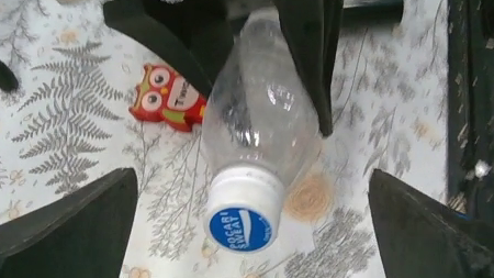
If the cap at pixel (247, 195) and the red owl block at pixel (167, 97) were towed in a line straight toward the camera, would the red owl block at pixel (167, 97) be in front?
No.
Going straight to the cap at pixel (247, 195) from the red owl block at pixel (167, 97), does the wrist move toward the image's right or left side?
Right.
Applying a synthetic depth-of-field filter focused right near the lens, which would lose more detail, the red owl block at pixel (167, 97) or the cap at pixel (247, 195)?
The red owl block.
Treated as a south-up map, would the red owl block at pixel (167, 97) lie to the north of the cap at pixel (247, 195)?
No.
